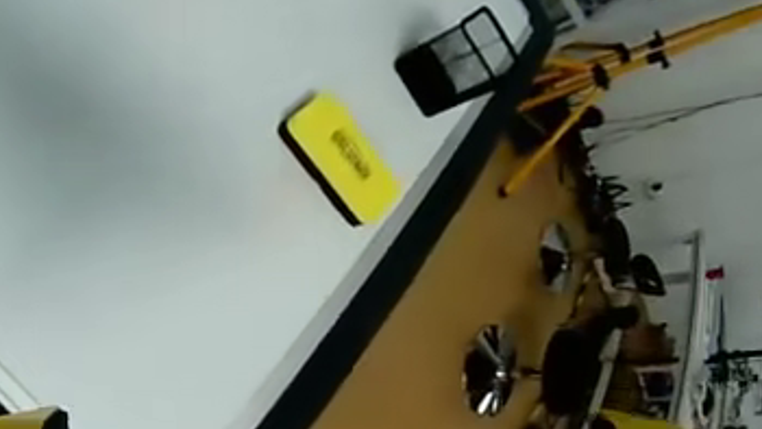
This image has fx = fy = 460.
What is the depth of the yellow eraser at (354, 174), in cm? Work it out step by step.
Physical span ≈ 11.1 cm
Edge pixels: (301, 107), (384, 212)
Span in the image = sqrt((384 - 301)^2 + (212 - 107)^2) = 134 px
Distance = focal length * physical span / span in the image = 460 * 11.1 / 134 = 38.1 cm
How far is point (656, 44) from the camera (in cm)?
156.8
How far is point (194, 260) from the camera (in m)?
0.305
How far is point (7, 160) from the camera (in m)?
0.237
